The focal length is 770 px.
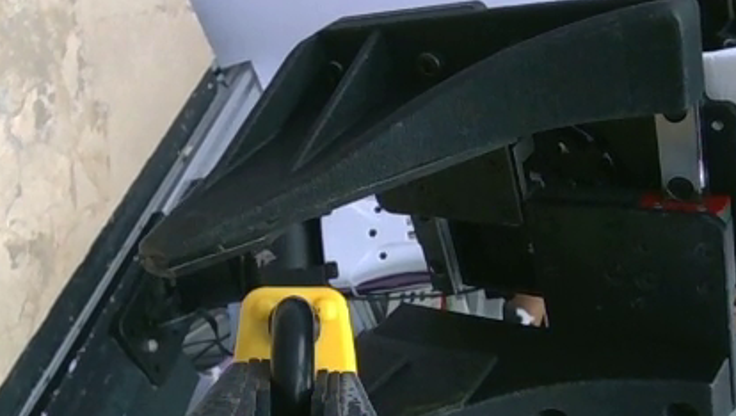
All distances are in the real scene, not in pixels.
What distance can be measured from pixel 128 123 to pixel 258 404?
55.0 centimetres

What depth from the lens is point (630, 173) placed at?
0.197 meters

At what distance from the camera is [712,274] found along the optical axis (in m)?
0.188

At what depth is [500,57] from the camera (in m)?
0.162

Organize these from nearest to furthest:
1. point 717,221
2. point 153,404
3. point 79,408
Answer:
point 717,221 < point 79,408 < point 153,404

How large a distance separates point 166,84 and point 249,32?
164 millimetres

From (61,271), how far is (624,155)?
0.429 m

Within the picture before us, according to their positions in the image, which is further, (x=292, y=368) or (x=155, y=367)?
(x=155, y=367)

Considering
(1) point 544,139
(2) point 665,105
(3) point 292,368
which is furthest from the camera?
(1) point 544,139

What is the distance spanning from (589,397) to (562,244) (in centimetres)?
4.1

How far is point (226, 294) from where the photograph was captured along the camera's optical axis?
2.072ft

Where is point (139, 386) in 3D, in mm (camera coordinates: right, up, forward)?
(-173, -135, 566)

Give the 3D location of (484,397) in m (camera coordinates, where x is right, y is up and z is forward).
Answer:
(0.031, -0.050, 0.202)

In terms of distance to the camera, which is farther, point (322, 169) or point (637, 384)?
point (637, 384)

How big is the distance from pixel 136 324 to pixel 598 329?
1.418 feet

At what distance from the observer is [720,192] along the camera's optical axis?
0.187m

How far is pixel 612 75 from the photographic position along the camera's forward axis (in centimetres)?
16.0

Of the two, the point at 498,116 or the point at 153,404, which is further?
the point at 153,404

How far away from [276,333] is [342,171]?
0.045 meters

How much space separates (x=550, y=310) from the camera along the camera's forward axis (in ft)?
0.718

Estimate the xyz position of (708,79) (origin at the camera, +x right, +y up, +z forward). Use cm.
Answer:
(7.7, 2.9, 17.9)

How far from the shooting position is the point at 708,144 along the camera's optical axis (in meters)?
0.184

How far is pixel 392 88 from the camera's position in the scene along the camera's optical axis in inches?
7.69
